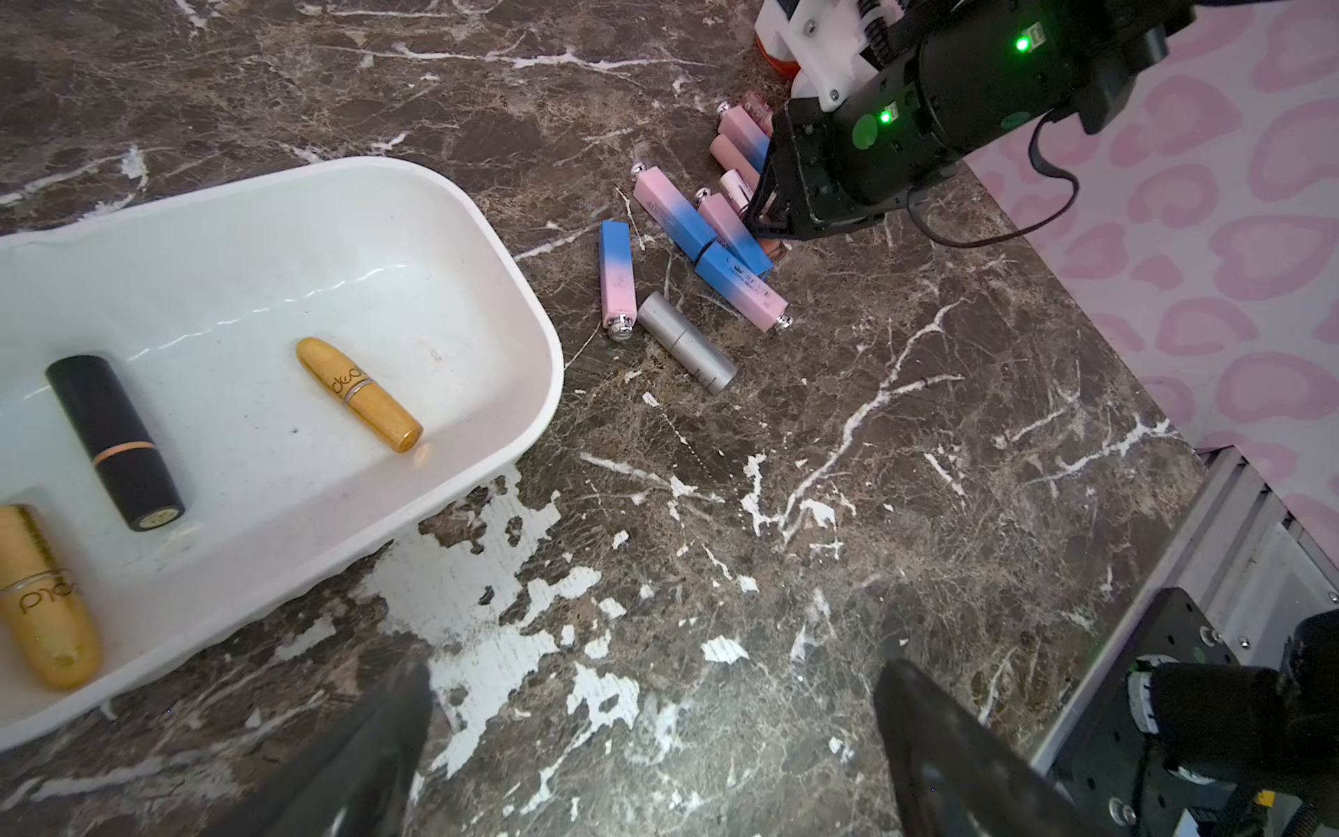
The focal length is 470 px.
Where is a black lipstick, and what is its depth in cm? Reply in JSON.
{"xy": [113, 437], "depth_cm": 20.0}
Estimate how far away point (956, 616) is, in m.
0.312
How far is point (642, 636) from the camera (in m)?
0.254
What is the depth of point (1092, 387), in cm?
43.8
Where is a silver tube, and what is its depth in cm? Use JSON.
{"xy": [685, 340], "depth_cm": 30.6}
